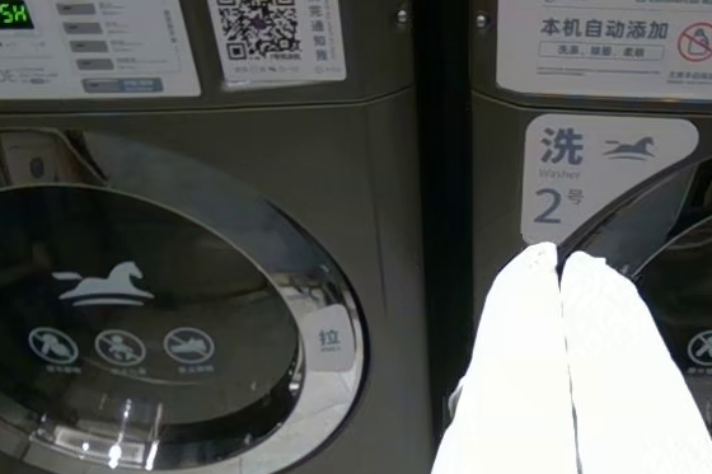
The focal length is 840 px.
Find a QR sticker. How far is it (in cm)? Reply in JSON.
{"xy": [275, 15], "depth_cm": 65.8}
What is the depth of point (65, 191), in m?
0.781
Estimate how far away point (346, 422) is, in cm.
104.0
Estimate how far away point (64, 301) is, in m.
0.889
